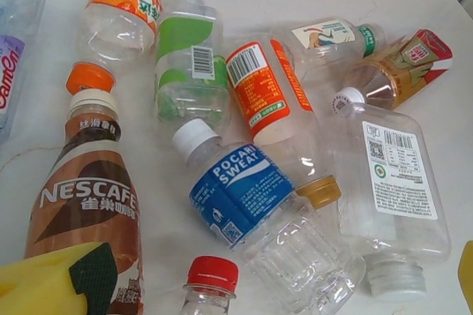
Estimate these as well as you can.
If you extend the line from the blue-labelled bottle near (240, 188) through the brown coffee bottle near (86, 201) beyond the brown coffee bottle near (86, 201), does it keep heading left or right horizontally?

Left.

After rotating the image a quarter turn to the left, would the brown coffee bottle near (86, 201) sit above or below the blue-labelled bottle near (240, 188)?

Below.

